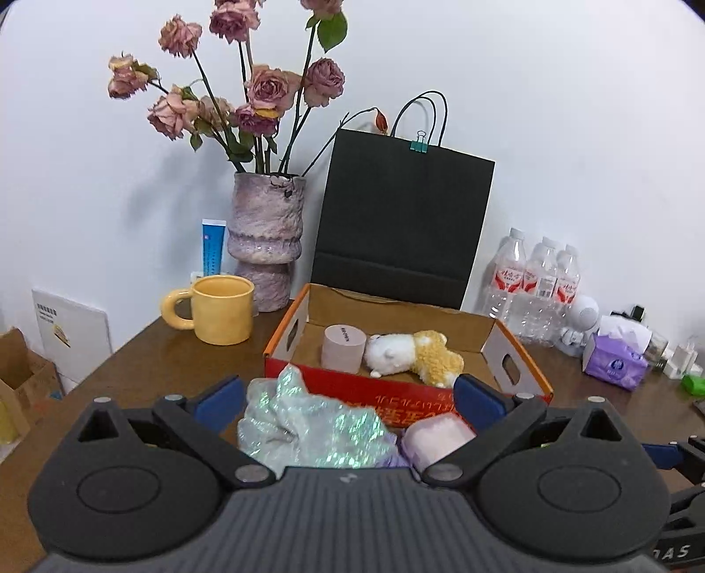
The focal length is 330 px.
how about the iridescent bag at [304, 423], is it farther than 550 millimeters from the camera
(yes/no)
no

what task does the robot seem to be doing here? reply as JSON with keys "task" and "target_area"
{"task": "sorting or picking up items on a tabletop", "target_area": "the open cardboard box and the items in front of it"}

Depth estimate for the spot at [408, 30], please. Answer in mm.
470 millimeters

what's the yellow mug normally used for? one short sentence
It's normally used for holding drinks such as coffee or tea.

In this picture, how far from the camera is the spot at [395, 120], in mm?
538 millimeters

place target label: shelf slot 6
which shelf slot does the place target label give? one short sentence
The label gives shelf slot 6.

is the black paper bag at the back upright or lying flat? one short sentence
The black paper bag is standing upright.

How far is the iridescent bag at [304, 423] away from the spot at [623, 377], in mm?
621 millimeters

